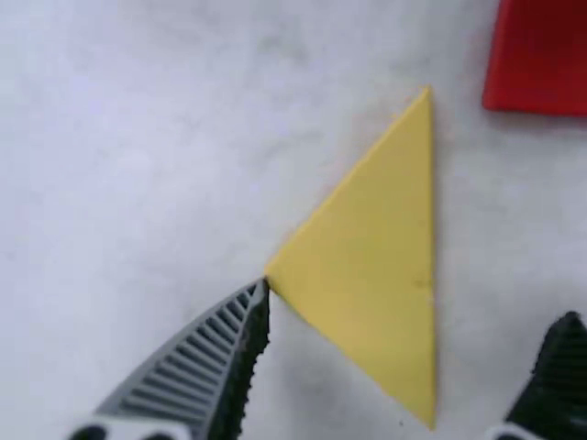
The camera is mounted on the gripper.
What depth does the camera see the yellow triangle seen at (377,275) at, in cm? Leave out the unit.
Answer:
11.6
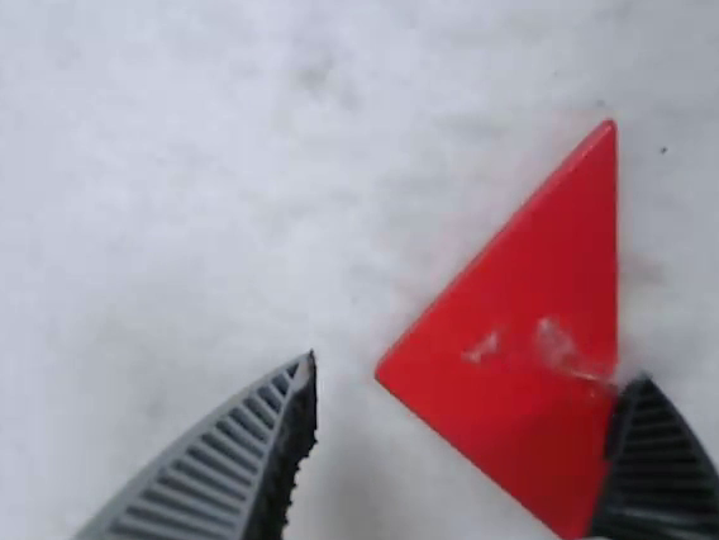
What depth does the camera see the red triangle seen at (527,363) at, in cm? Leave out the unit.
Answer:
11.5
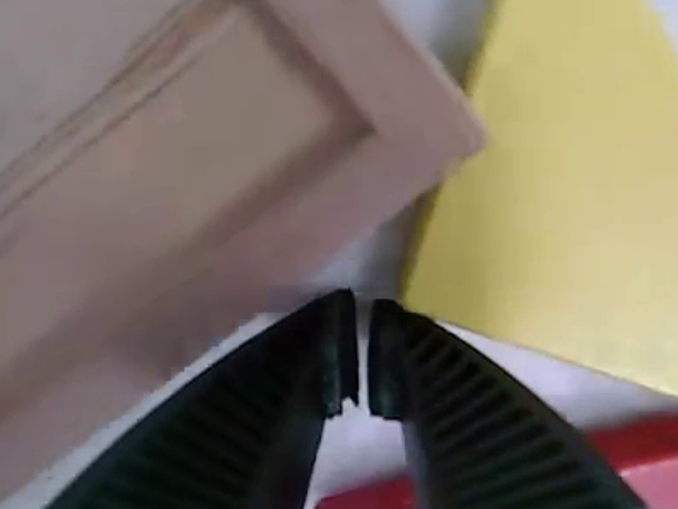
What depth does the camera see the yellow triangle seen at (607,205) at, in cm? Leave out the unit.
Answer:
10.7
